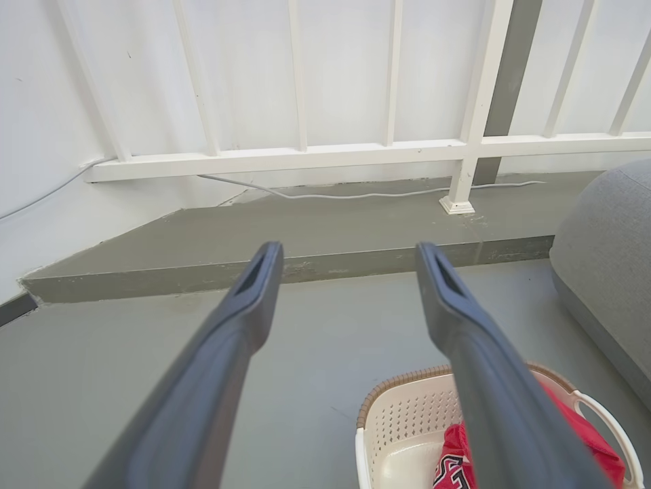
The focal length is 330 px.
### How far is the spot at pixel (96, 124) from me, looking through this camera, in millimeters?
I'd say 657mm.

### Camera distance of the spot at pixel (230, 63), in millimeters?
Roughly 815mm from the viewpoint.

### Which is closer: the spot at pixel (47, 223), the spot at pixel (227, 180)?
The spot at pixel (47, 223) is the nearer one.

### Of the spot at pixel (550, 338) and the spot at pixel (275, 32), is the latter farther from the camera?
Yes

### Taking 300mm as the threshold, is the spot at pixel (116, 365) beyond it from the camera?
Yes

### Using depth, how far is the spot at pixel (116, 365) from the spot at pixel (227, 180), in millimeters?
500mm

